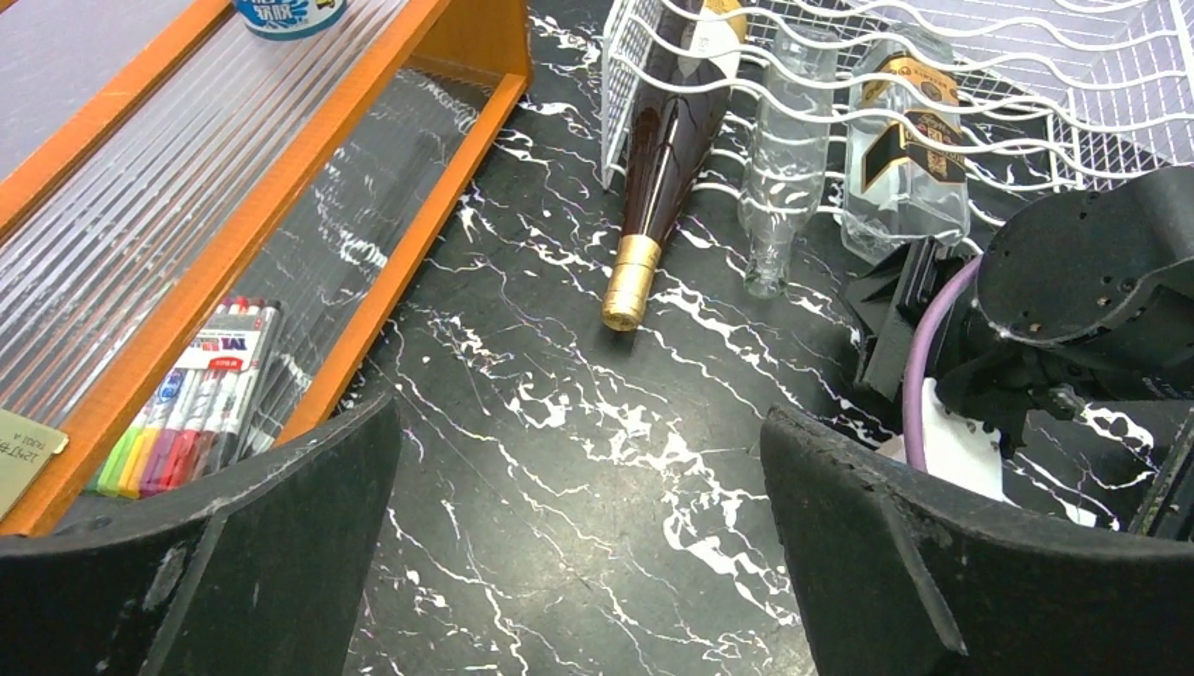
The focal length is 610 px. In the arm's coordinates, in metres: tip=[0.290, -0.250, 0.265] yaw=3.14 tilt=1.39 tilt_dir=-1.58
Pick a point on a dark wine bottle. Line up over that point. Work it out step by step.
Dark wine bottle: at (673, 119)
Going straight down, the gripper lands at: (577, 576)
Error right in the image ≈ 0.071 m
Error up in the image ≈ 0.309 m
Image right, in the arm's axes = (cos(yaw), sin(yaw)) = (cos(3.14), sin(3.14)) = (-1.000, 0.002)
Image up, in the arm's axes = (-sin(yaw), cos(yaw)) = (-0.002, -1.000)
Move = error right × image right + error up × image up = 0.071 × (-1.000, 0.002) + 0.309 × (-0.002, -1.000) = (-0.072, -0.309) m
Target = tip + move = (0.290, -0.250) + (-0.072, -0.309) = (0.218, -0.559) m
Distance to move = √((-0.072)² + (-0.309)²) = 0.317 m
Lined up before the move (within 0.02 m)? 0.317 ≥ 0.02, so no
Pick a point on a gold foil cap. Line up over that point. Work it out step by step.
Gold foil cap: at (632, 275)
Going straight down, the gripper lands at: (577, 576)
Error right in the image ≈ 0.037 m
Error up in the image ≈ 0.186 m
Image right, in the arm's axes = (cos(yaw), sin(yaw)) = (cos(3.14), sin(3.14)) = (-1.000, 0.002)
Image up, in the arm's axes = (-sin(yaw), cos(yaw)) = (-0.002, -1.000)
Move = error right × image right + error up × image up = 0.037 × (-1.000, 0.002) + 0.186 × (-0.002, -1.000) = (-0.037, -0.186) m
Target = tip + move = (0.290, -0.250) + (-0.037, -0.186) = (0.253, -0.436) m
Distance to move = √((-0.037)² + (-0.186)²) = 0.190 m
Lined up before the move (within 0.02 m)? 0.190 ≥ 0.02, so no
